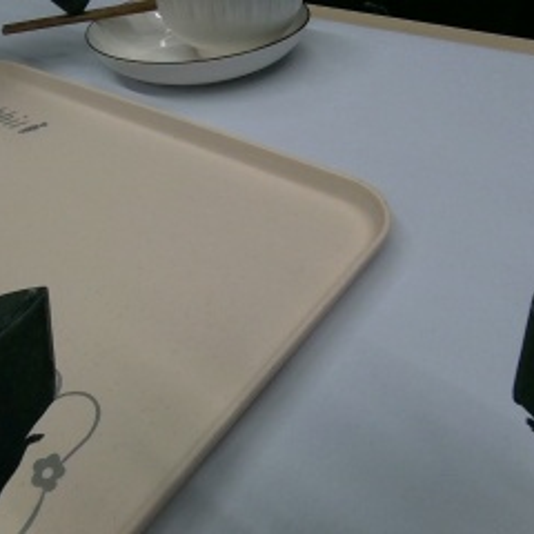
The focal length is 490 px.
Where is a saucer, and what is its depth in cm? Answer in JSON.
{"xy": [147, 65], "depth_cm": 34.1}
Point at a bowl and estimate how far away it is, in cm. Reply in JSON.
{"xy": [223, 27], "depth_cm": 36.6}
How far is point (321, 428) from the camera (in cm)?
16.9
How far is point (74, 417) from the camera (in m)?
0.175
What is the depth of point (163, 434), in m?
0.168
